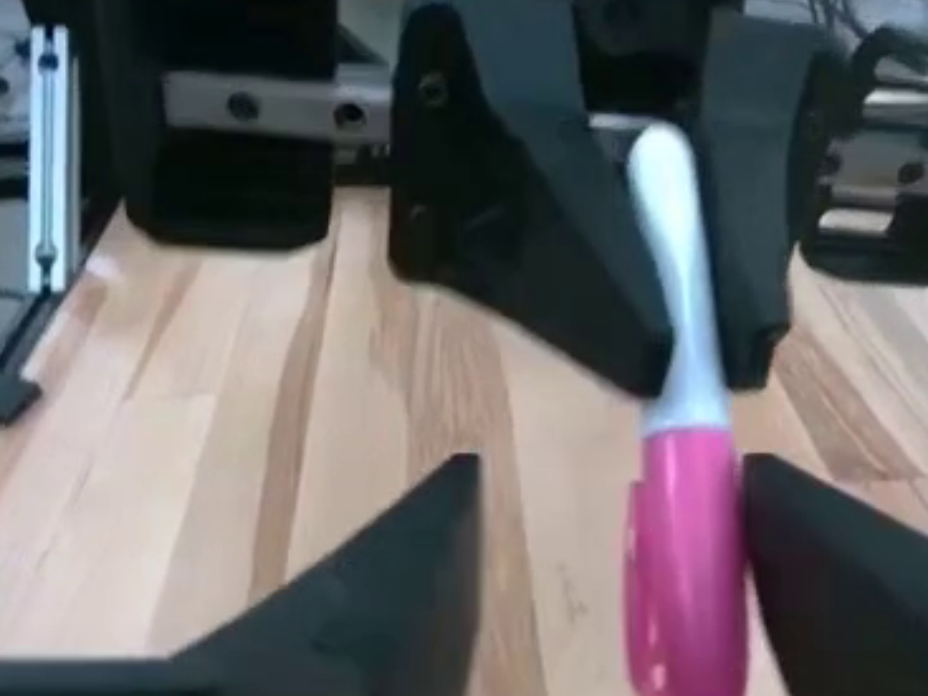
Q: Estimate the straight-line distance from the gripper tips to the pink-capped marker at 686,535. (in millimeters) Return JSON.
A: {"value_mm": 14}
